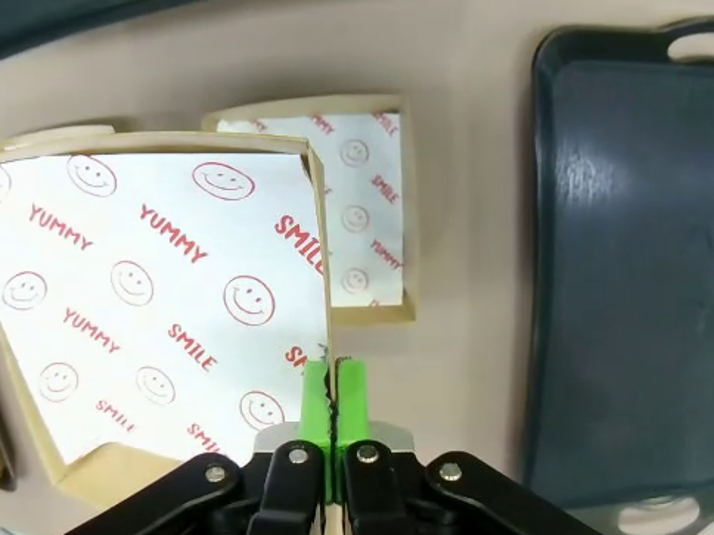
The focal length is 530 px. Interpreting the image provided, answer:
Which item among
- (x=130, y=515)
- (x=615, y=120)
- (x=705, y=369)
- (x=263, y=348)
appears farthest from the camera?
(x=705, y=369)

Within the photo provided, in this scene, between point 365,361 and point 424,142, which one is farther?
point 365,361

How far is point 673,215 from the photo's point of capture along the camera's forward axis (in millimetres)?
324

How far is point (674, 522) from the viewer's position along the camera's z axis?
15.06 inches

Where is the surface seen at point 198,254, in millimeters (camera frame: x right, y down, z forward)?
(-44, -4, 145)

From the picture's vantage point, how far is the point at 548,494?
15.60 inches

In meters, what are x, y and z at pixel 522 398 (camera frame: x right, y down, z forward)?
(0.124, 0.098, 0.380)

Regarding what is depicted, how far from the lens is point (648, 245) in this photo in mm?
332

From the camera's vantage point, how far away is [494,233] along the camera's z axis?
348 millimetres

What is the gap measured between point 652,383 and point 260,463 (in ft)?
1.18

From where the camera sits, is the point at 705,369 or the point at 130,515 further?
the point at 705,369

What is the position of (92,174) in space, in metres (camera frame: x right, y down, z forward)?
(-0.077, -0.027, 0.141)

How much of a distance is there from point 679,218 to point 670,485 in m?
0.24

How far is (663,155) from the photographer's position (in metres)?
0.31

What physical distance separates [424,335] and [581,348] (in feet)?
0.38

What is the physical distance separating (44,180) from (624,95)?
0.33 meters

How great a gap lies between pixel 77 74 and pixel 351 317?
273 mm

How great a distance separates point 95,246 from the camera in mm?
150

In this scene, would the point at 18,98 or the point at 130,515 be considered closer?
the point at 130,515

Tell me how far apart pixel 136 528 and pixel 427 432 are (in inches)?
13.38

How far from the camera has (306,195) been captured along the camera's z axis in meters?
0.13

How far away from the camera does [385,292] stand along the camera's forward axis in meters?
0.37

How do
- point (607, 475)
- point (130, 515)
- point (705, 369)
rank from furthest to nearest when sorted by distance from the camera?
point (607, 475), point (705, 369), point (130, 515)
